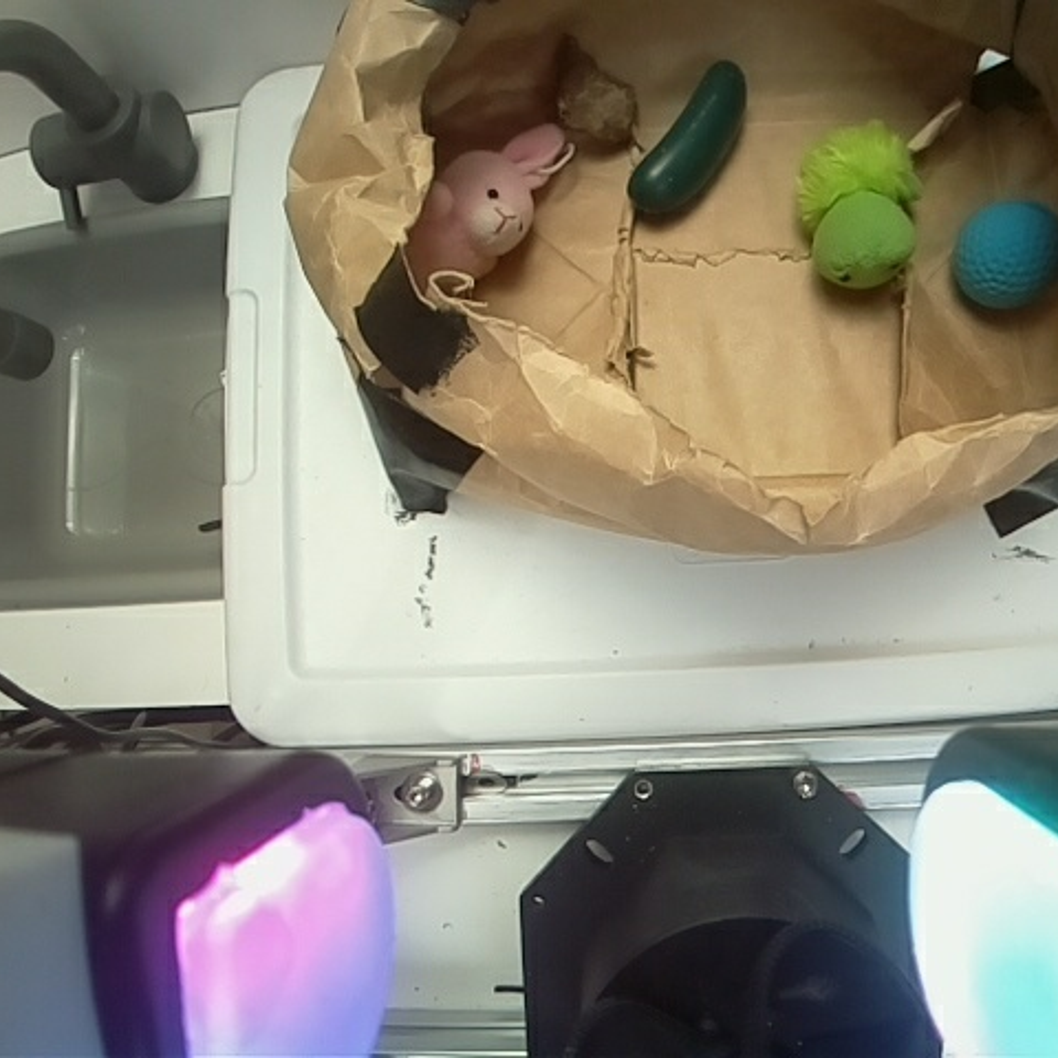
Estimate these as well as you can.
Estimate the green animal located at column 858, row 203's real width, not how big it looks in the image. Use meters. ~0.043 m
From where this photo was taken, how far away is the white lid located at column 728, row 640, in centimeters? ~29.5 cm
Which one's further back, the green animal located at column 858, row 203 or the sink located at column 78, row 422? the sink
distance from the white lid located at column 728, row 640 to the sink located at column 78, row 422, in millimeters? ~356 mm
